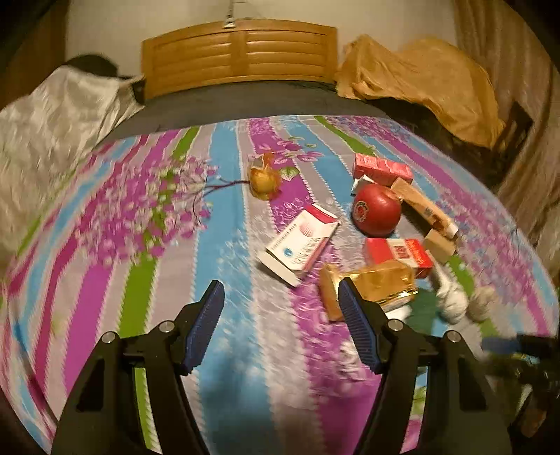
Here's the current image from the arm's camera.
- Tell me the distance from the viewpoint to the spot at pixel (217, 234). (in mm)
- 300 mm
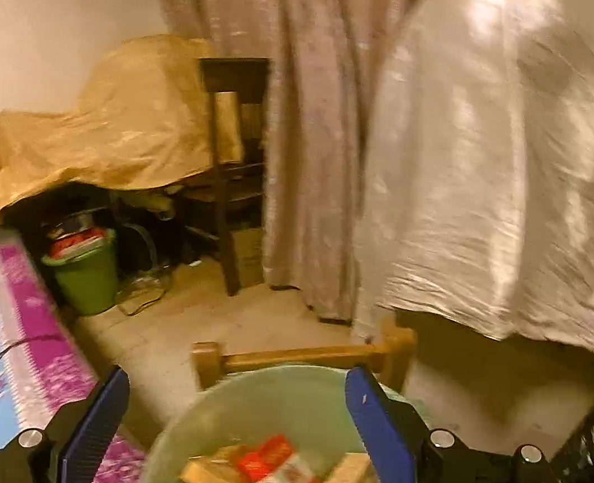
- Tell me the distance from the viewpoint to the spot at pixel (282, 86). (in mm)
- 1177 mm
